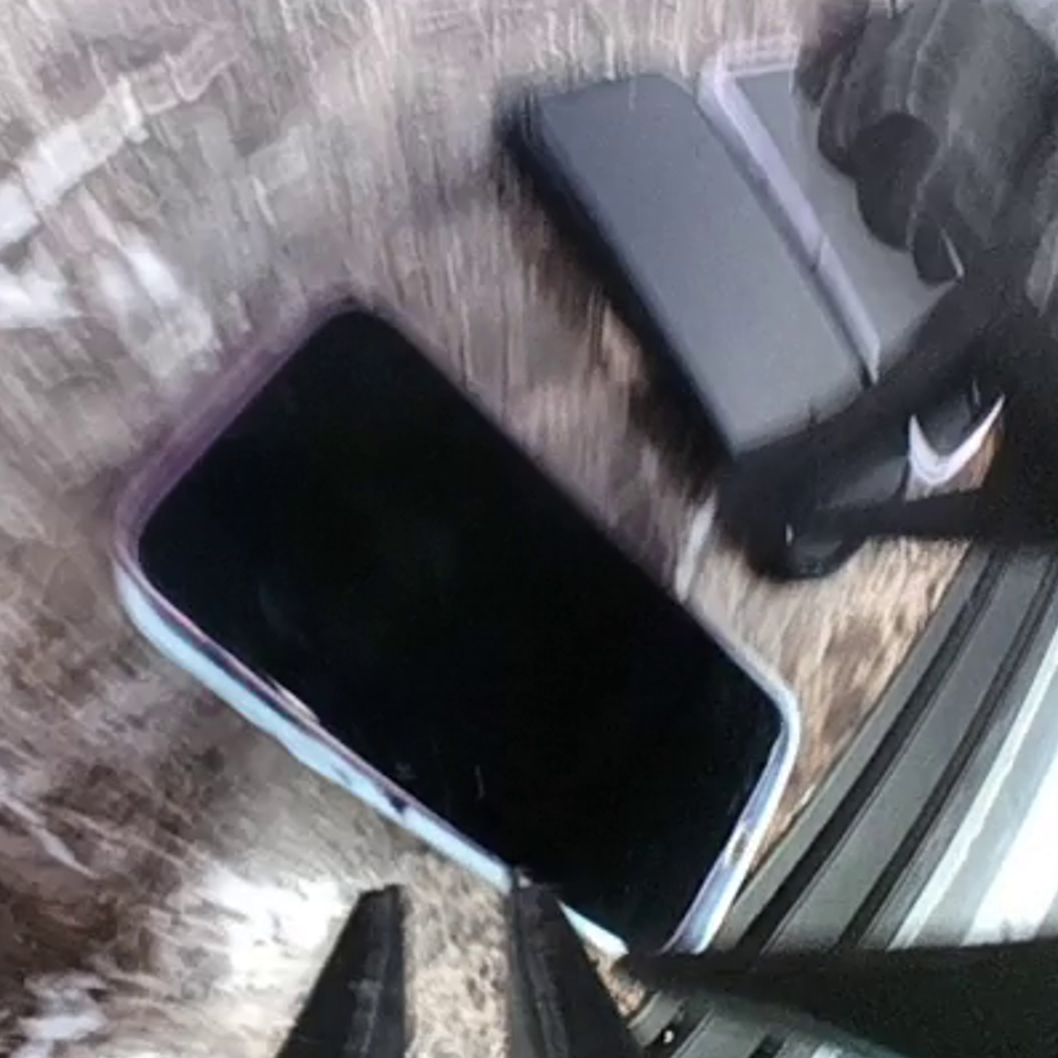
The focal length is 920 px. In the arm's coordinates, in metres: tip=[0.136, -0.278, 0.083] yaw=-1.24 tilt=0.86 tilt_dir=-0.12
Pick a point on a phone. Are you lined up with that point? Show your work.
Phone: at (342, 547)
Where the gripper would land if lowered straight down: (268, 846)
Offset right in the picture ≈ 0.009 m
Offset up in the picture ≈ 0.056 m
Picture right, in the arm's axes = (cos(yaw), sin(yaw)) = (cos(-1.24), sin(-1.24)) = (0.325, -0.946)
Picture up, in the arm's axes = (-sin(yaw), cos(yaw)) = (0.946, 0.325)
Move = offset right · picture right + offset up · picture up = 0.009 · (0.325, -0.946) + 0.056 · (0.946, 0.325) = (0.056, 0.010) m
New position = tip + move = (0.136, -0.278) + (0.056, 0.010) = (0.192, -0.268) m
Distance to move = √(0.056² + 0.010²) = 0.057 m
Lined up (within 0.02 m)? 0.057 ≥ 0.02, so no
